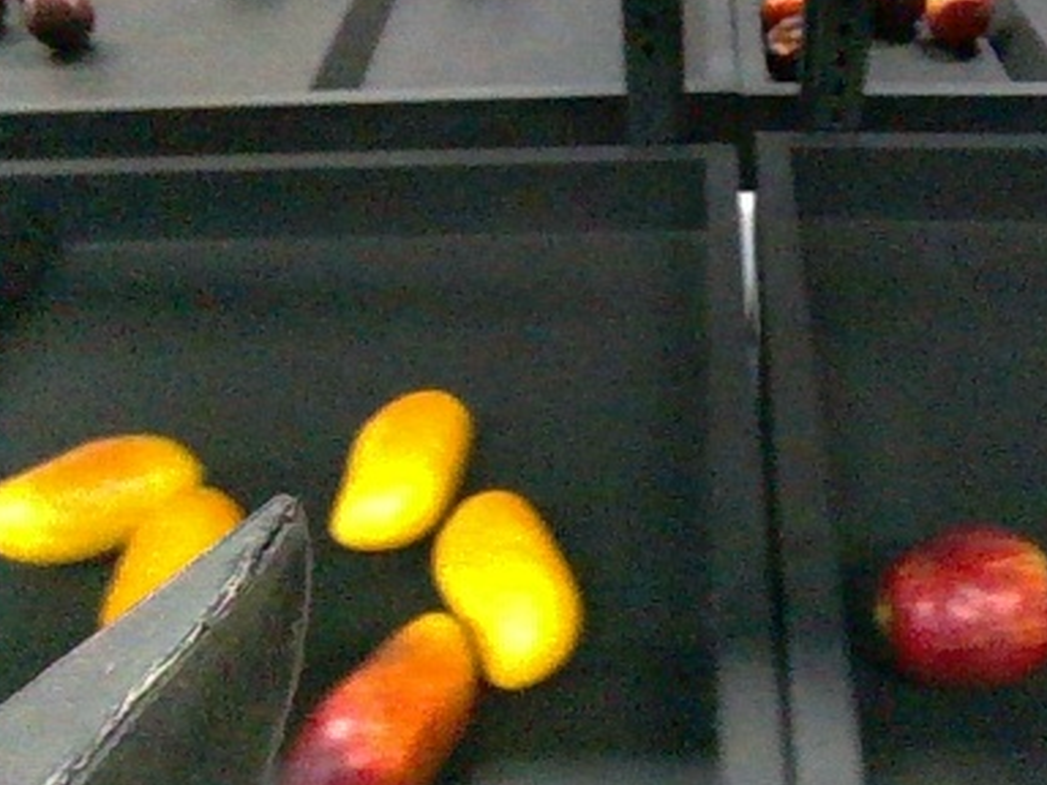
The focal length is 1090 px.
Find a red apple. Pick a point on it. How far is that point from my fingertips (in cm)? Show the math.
Where the fingertips would meet: at (749, 545), depth ~ 10.0 cm
Red apple: at (969, 609), depth ~ 51.8 cm
Ahead = object depth - fingertip depth = 51.8 - 10.0 = 41.8 cm
Right of the fingertips ~ 13.8 cm
Down from the fingertips ~ 12.5 cm
Total distance = sqrt(ahead**2 + right**2 + down**2) = sqrt(41.8**2 + 13.8**2 + 12.5**2) = 45.8 cm
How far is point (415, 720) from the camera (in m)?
0.492
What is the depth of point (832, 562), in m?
0.521
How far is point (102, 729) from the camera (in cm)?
6.9
